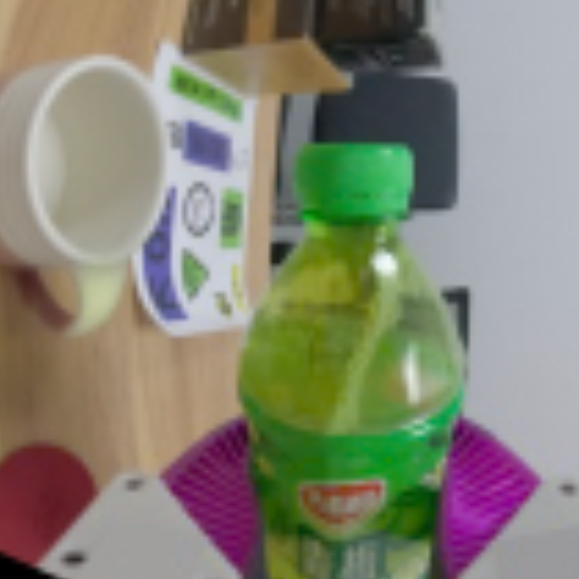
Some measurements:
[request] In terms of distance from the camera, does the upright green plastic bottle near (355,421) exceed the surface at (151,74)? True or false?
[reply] False
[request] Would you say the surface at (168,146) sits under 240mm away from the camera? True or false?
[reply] True
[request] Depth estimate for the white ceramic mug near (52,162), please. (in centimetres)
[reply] I'd say 19.5cm.
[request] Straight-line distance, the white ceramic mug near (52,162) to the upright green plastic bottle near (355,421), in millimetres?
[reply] About 178mm, straight-line.
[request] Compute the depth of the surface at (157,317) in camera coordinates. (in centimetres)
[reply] It's 28.1cm away.
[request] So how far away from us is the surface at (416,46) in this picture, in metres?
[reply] That's 0.255m.
